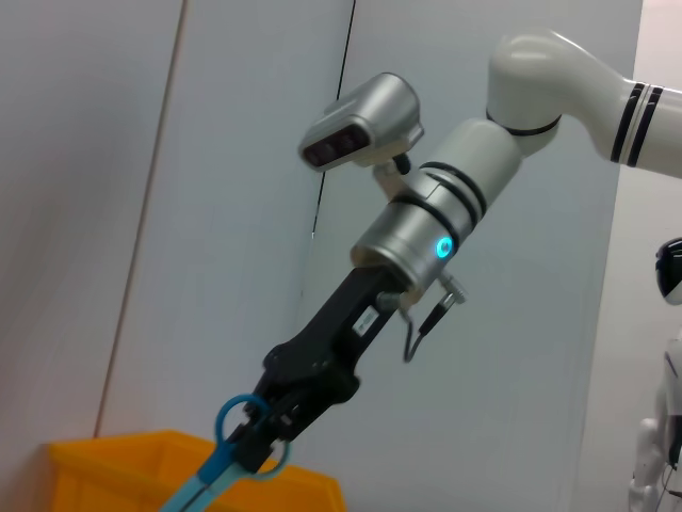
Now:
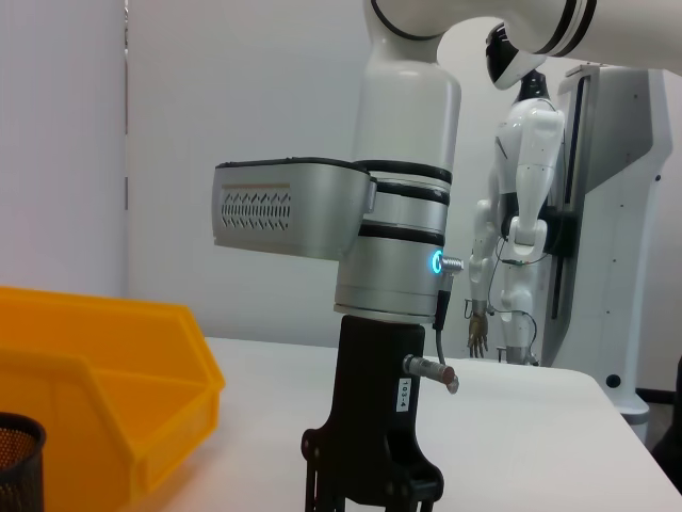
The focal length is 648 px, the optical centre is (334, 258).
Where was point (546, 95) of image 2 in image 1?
out of view
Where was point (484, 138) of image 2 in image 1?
[651, 352]
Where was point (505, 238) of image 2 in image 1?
[673, 466]
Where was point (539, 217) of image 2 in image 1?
out of view
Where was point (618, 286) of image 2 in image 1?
out of view
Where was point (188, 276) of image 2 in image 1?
[332, 449]
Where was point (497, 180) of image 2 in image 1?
[665, 399]
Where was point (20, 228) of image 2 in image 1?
[200, 380]
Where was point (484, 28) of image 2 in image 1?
[654, 242]
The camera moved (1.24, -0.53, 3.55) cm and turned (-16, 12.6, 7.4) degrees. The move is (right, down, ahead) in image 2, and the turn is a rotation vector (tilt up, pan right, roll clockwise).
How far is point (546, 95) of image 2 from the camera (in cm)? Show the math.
Match in image 1: out of view, so can't triangulate
Depth: about 197.0 cm
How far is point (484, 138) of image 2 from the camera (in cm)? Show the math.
Match in image 1: (651, 352)
Lens distortion: small
Without the rotation = (651, 352) rotated by (16, -12.6, -7.4) degrees = (488, 139)
Shift in x = 488 - 484 = 4 px, too small to triangulate
Depth: about 248.7 cm
